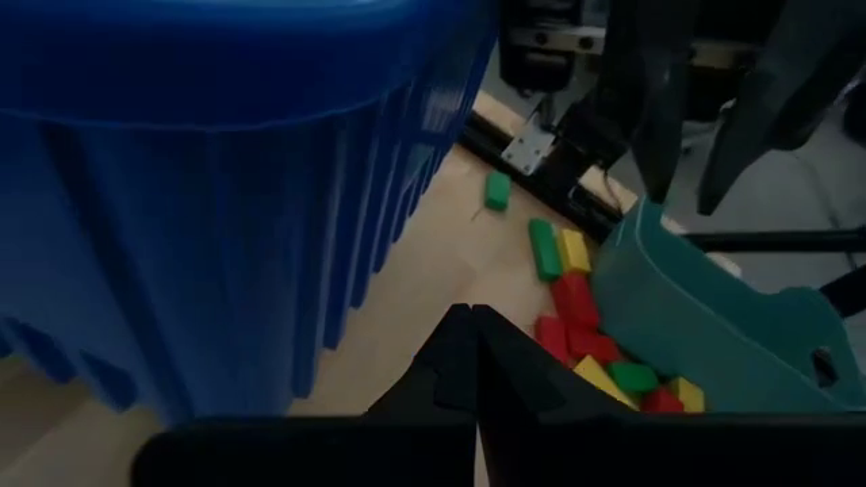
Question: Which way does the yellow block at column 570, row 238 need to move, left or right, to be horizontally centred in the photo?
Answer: left

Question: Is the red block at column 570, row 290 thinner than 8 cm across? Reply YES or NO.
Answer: YES

